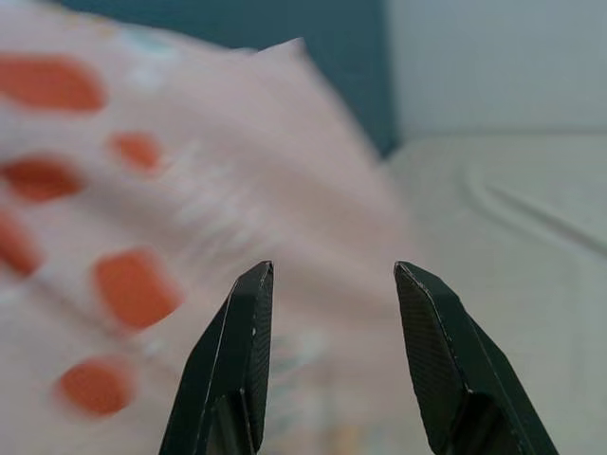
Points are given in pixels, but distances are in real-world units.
Q: Find the distance between the point at (507, 430) and the point at (450, 368).
A: 0.5 in
Q: what is distance of the point at (507, 430) to the camera
A: 2.5 in
Q: How far off is the point at (404, 27) from the point at (390, 73)?
A: 3.9 in
Q: How far away from the viewer does the point at (450, 368) sit?
A: 2.9 in
Q: Of the two, the point at (404, 27) and the point at (197, 404), which is closest to the camera?
A: the point at (197, 404)
